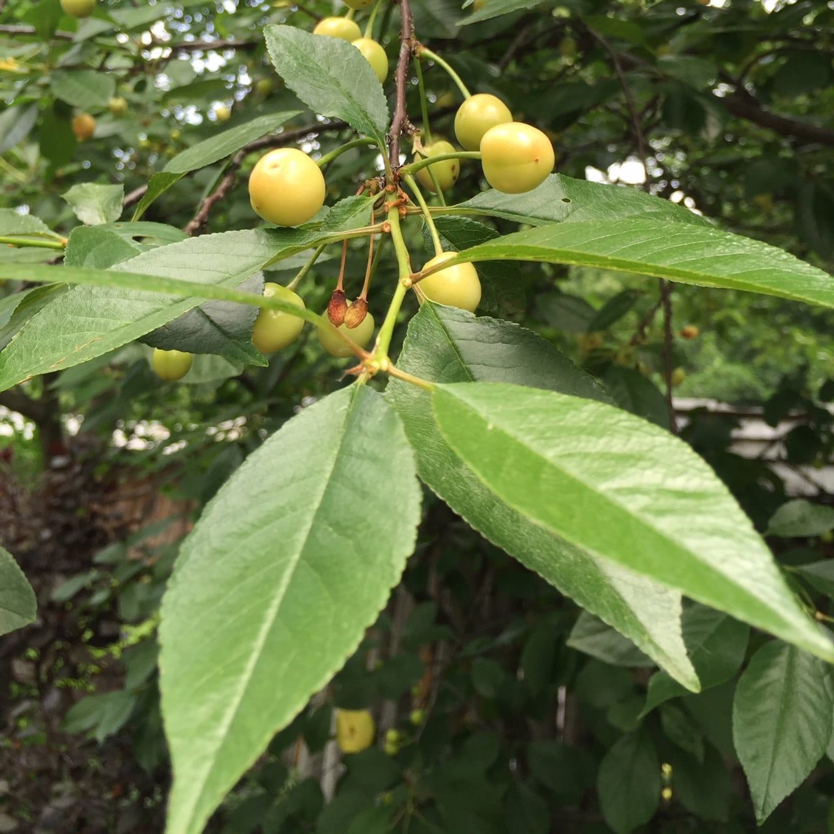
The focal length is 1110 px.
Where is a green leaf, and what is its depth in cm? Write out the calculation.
Location: (487, 511)
Opposite edges: (417, 317), (694, 687)
Span in pixels = √((694 − 417)² + (687 − 317)²) = 462 px
Physical span ≈ 9.0 cm
Distance from the camera = focal length × physical span / span in pixels = 1110 × 9.0 / 462 = 21.6 cm
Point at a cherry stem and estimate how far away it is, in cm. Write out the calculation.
Location: (423, 101)
Opposite edges: (417, 61), (429, 141)
Span in pixels = √((429 − 417)² + (141 − 61)²) = 81 px
Physical span ≈ 2.2 cm
Distance from the camera = focal length × physical span / span in pixels = 1110 × 2.2 / 81 = 30.1 cm
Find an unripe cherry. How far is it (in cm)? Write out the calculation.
Location: (286, 187)
Opposite edges: (274, 150), (298, 224)
Span in pixels = √((298 − 274)² + (224 − 150)²) = 78 px
Physical span ≈ 1.7 cm
Distance from the camera = focal length × physical span / span in pixels = 1110 × 1.7 / 78 = 24.2 cm
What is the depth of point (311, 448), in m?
0.200
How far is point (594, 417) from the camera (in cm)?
18.6
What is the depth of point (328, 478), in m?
0.194
